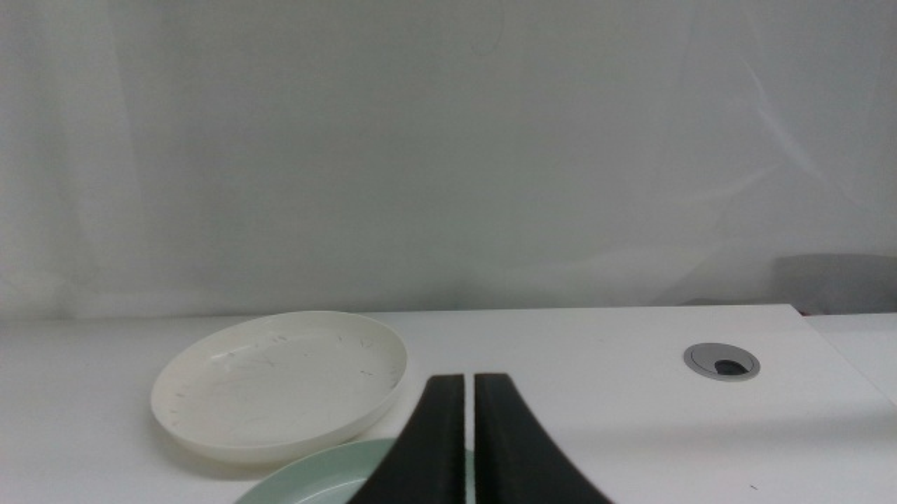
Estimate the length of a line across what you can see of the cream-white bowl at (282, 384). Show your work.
True size ≈ 18.1 cm
Opposite edges: (163, 425), (404, 345)
Size in the image = √((404 - 163)² + (425 - 345)²) = 254 px
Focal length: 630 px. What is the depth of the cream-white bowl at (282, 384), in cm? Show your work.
Depth = focal length × true size / size in the image = 630 × 18.1 / 254 = 44.9 cm
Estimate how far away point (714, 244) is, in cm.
61.7
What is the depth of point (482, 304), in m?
0.624
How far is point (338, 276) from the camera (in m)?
0.604
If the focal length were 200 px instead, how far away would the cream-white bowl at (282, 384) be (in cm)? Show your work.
Depth = focal length × true size / size in the image = 200 × 18.1 / 254 = 14.3 cm
